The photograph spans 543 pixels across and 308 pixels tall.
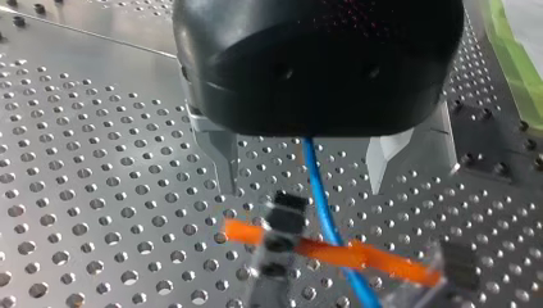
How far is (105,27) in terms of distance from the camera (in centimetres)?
38.7

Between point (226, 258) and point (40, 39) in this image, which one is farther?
point (40, 39)

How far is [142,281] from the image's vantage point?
0.217 m

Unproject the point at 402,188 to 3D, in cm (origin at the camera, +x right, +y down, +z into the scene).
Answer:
(9.9, 1.7, 30.5)

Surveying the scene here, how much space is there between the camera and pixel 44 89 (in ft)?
1.016

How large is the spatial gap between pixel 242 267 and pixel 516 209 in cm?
22.7

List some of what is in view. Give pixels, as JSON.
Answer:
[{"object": "orange-tabbed fork clip", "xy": [384, 263]}, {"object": "blue cable", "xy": [316, 186]}]

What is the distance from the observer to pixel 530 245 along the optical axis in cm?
28.7

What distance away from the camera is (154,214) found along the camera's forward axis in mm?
248

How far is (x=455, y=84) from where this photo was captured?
0.436m

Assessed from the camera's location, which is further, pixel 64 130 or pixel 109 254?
pixel 64 130

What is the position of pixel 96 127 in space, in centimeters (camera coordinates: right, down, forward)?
(-13.4, -2.9, 29.1)

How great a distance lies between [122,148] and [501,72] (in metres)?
0.442

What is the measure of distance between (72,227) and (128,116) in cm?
10.6

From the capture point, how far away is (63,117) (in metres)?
0.292

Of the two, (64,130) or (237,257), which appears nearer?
(237,257)

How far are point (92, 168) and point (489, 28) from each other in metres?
0.569

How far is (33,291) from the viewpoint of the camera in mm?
203
